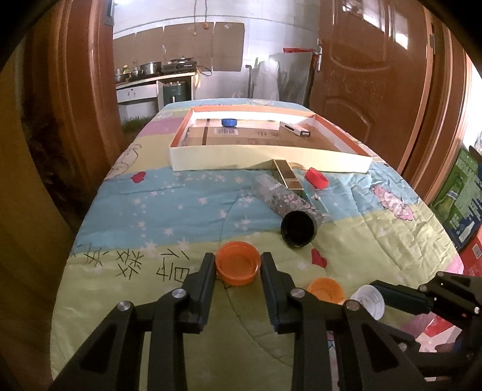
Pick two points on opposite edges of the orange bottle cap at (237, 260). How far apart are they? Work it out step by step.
Physical span ≈ 3.0 cm
Edge pixels: (237, 241), (237, 285)
Span in pixels = 285 − 241 = 44 px
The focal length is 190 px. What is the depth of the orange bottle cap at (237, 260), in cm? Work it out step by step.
Distance = focal length × physical span / span in pixels = 190 × 3.0 / 44 = 13.0 cm
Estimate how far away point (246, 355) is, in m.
0.087
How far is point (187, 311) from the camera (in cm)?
7.2
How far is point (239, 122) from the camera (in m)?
0.365
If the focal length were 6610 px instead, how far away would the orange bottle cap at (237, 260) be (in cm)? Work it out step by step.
Distance = focal length × physical span / span in pixels = 6610 × 3.0 / 44 = 450.7 cm
